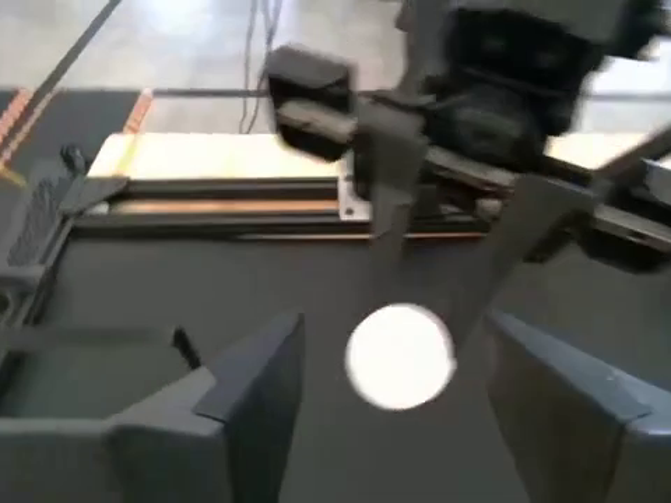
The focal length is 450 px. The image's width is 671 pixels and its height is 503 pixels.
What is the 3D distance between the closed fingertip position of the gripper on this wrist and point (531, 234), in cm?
9.1

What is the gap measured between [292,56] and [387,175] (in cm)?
6.6

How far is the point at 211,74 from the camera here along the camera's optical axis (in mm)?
2395

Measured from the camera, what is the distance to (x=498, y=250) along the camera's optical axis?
17.1 cm

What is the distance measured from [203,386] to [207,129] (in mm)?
2149

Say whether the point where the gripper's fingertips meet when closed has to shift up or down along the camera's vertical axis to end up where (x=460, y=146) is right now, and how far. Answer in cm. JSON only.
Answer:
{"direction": "up", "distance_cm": 6.4}

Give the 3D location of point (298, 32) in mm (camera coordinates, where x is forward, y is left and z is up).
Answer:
(2725, 222, 1312)

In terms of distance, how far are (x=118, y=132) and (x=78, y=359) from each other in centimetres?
192.3

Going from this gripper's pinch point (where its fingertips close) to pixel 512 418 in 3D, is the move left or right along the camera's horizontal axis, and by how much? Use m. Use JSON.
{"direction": "right", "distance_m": 0.020}

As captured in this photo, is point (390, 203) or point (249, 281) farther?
point (249, 281)

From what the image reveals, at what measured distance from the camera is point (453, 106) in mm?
176

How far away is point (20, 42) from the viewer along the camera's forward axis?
8.575ft

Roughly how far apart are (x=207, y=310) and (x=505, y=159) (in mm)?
325

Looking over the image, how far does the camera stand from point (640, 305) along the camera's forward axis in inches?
17.10

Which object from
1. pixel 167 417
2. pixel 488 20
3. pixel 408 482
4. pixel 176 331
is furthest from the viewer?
pixel 408 482

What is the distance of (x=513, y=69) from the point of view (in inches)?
6.39

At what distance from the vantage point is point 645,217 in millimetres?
176

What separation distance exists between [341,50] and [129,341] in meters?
2.63

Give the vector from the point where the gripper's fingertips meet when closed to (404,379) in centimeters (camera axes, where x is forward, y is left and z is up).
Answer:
(1.1, -0.5, -1.4)

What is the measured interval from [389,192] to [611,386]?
12.4cm

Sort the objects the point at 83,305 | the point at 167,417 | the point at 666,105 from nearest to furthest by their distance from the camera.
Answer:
the point at 167,417, the point at 83,305, the point at 666,105

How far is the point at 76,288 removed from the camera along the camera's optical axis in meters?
0.44

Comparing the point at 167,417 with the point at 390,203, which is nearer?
the point at 167,417

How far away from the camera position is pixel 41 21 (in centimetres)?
279.4

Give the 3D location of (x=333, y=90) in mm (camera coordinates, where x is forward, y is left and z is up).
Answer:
(191, 1, 68)

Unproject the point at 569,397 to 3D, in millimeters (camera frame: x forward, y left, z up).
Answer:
(67, -35, -22)
